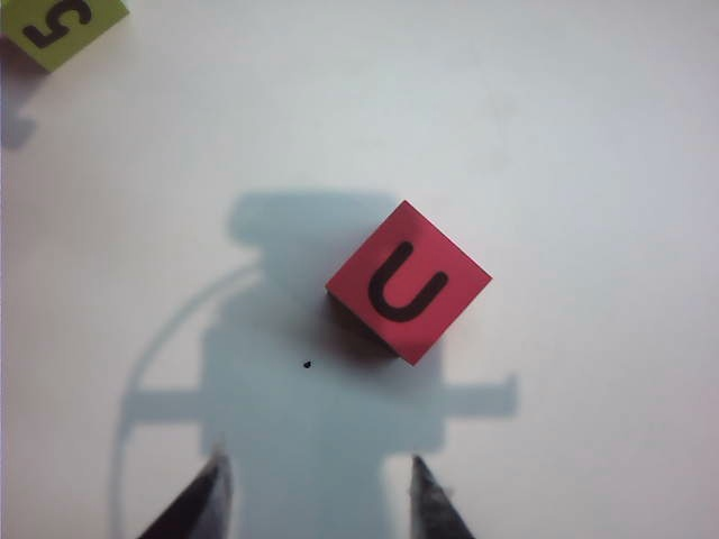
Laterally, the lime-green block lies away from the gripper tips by 14.3 centimeters left.
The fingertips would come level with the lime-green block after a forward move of 19.8 centimeters.
